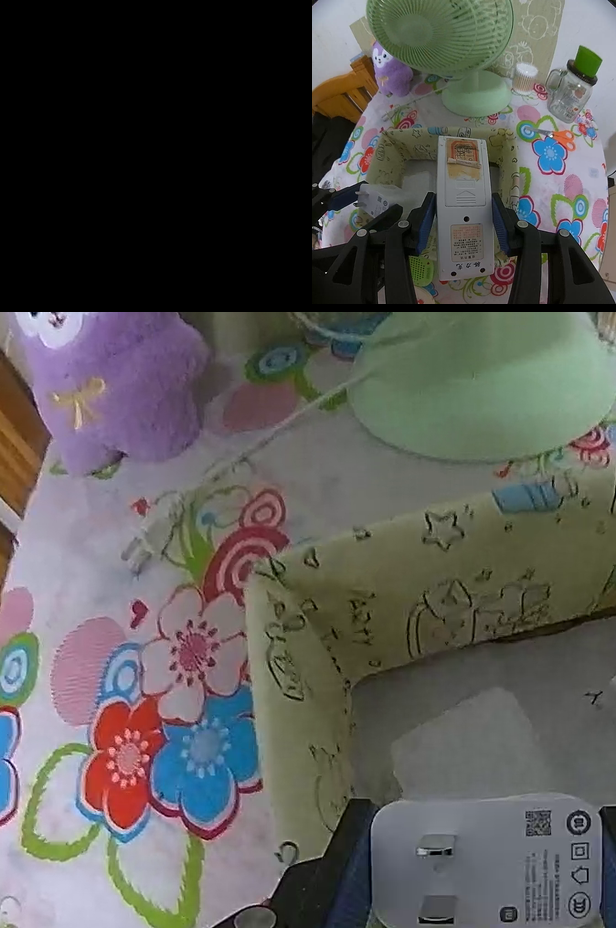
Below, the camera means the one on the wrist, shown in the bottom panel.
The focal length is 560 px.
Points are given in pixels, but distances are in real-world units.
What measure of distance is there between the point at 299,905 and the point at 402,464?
27.3cm

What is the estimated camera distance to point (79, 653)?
1.054ft

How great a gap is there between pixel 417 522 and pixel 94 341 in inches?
10.21

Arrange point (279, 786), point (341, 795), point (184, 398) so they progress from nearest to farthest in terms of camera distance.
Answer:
point (279, 786)
point (341, 795)
point (184, 398)

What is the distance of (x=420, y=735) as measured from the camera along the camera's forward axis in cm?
20.0

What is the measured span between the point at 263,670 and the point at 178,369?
0.845 ft

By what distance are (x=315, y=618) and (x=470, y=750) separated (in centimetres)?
7.2

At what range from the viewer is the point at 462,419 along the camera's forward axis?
0.978ft

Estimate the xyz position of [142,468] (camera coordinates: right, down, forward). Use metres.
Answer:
(-0.124, -0.108, 0.384)

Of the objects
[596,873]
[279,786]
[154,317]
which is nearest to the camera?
[596,873]

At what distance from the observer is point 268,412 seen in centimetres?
37.0

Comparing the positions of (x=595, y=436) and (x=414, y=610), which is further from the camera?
(x=595, y=436)

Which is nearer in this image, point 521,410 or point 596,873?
point 596,873

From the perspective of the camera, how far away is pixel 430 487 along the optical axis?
0.981 feet

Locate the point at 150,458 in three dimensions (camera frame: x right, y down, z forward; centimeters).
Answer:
(-11.6, -11.2, 37.6)

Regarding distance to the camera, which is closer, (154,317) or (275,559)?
(275,559)

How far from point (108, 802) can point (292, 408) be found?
0.267 metres

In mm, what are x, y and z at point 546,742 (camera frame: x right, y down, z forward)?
(96, 50, 211)

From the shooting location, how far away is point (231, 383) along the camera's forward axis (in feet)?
1.313

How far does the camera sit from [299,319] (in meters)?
0.399

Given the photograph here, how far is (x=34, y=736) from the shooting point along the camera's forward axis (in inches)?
12.08

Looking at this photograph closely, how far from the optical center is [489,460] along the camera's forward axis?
0.294m

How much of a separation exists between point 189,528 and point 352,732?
0.180 m
